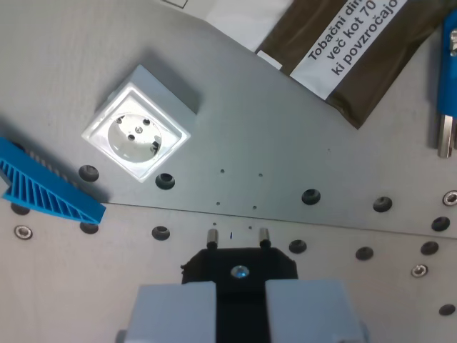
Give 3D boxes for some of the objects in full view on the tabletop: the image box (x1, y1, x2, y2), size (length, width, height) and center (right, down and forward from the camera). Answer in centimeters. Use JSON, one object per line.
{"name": "white power socket", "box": [82, 65, 196, 182], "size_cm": [6.0, 5.9, 5.0], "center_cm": [-6.8, -3.9, 35.1]}

